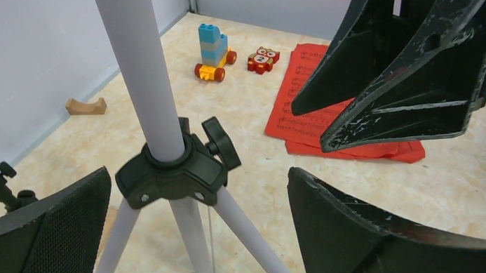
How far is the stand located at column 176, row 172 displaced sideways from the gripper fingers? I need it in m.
Roughly 0.012 m to the left.
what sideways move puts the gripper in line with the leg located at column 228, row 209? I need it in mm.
Roughly 17 mm to the right.
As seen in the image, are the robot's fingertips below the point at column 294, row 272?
No.
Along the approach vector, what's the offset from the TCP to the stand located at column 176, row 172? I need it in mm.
Close to 7 mm.
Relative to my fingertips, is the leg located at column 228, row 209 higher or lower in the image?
In the image, the leg located at column 228, row 209 appears lower than the fingertips.
